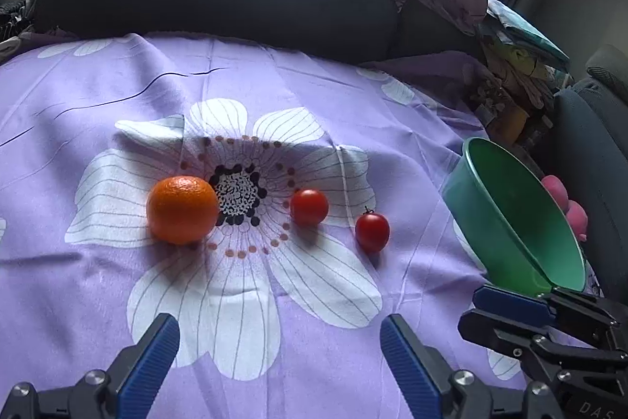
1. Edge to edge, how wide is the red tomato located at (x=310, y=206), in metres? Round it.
0.03 metres.
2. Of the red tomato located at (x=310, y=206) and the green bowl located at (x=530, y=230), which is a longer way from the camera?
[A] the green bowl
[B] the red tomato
[A] the green bowl
